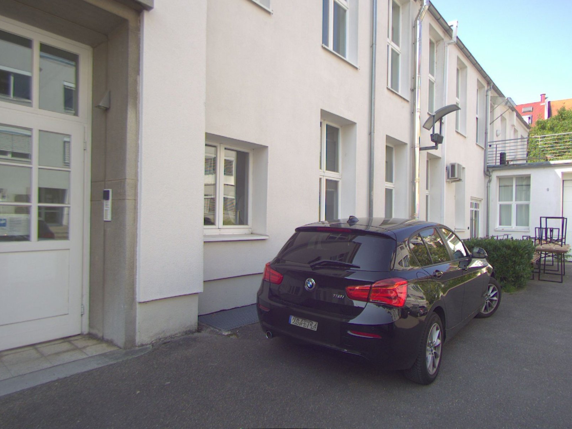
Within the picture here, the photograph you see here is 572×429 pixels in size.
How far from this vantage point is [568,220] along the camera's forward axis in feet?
49.2

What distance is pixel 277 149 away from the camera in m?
6.07

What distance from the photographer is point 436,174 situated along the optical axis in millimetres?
12135

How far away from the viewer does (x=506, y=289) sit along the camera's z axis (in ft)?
23.9

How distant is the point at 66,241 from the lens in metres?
3.96

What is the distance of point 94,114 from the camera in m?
4.03

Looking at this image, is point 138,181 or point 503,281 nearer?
point 138,181

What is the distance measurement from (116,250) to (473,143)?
51.7ft

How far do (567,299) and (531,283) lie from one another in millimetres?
1573

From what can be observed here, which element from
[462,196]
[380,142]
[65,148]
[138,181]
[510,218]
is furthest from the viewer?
[510,218]

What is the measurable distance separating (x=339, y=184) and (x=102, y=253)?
18.2 ft

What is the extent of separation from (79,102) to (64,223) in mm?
1343

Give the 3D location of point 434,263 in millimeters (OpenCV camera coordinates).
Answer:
(1526, 485, 3612)

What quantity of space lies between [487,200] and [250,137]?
578 inches

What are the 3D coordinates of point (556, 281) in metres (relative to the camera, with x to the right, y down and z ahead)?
(6.38, 1.52, 8.27)

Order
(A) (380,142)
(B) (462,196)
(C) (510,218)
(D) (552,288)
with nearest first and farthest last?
(D) (552,288) → (A) (380,142) → (B) (462,196) → (C) (510,218)

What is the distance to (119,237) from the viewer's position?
364cm

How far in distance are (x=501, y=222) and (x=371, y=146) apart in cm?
1157

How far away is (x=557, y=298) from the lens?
648 centimetres

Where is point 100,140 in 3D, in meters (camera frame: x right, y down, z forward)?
(-2.06, -0.79, 3.94)

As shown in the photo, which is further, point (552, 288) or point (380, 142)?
point (380, 142)

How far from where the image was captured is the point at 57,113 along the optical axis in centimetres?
389

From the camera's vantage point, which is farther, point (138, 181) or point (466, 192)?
point (466, 192)
